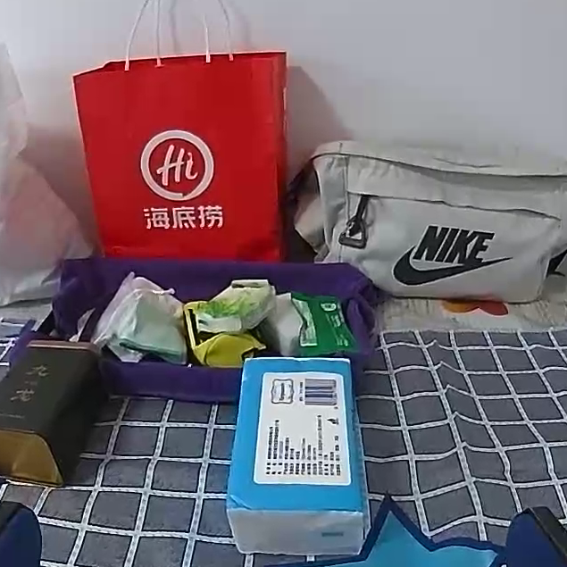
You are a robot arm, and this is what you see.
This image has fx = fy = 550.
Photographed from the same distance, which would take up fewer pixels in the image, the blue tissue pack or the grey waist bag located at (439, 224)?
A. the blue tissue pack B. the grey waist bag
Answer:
A.
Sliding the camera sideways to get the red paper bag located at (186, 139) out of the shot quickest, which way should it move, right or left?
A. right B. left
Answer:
A.
